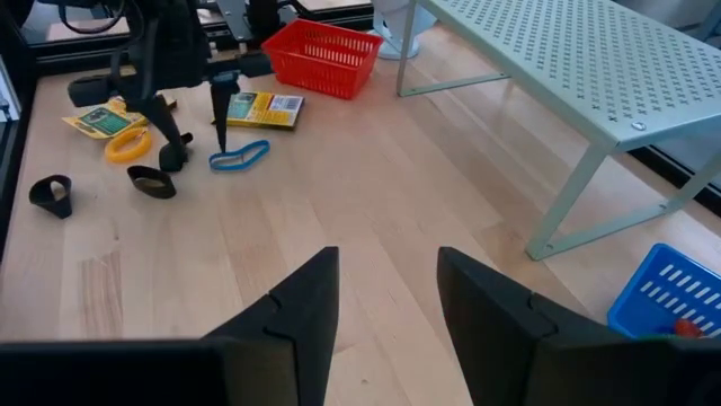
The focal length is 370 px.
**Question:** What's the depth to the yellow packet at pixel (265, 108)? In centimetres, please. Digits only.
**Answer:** 49.5

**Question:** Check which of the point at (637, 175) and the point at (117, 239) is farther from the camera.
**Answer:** point at (637, 175)

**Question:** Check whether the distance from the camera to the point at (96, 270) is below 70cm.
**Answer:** Yep.

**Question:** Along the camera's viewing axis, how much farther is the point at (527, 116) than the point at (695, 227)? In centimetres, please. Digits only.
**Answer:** 12.9

